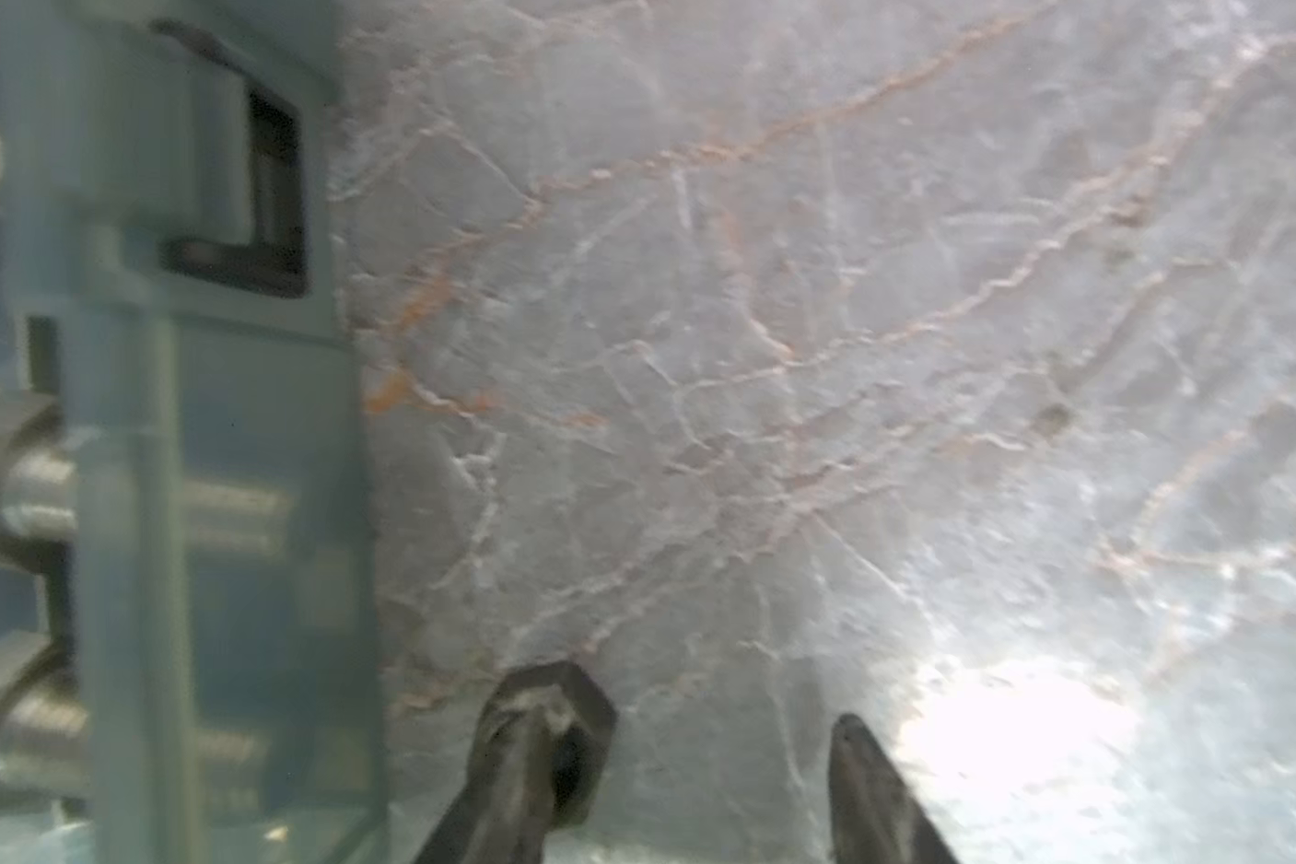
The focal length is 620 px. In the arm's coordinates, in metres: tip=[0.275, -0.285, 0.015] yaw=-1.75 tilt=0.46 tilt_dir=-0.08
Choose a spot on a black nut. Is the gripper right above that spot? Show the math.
Black nut: at (555, 689)
Spot straight below the gripper: (688, 706)
Offset right in the image ≈ -0.022 m
Offset up in the image ≈ 0.005 m
Image right, in the arm's axes = (cos(yaw), sin(yaw)) = (cos(-1.75), sin(-1.75)) = (-0.178, -0.984)
Image up, in the arm's axes = (-sin(yaw), cos(yaw)) = (0.984, -0.178)
Move = offset right * image right + offset up * image up = -0.022 * (-0.178, -0.984) + 0.005 * (0.984, -0.178) = (0.009, 0.021) m
New position = tip + move = (0.275, -0.285) + (0.009, 0.021) = (0.284, -0.264) m
Length of the move = sqrt(0.009^2 + 0.021^2) = 0.023 m
Lined up (within 0.02 m)? 0.023 >= 0.02, so no
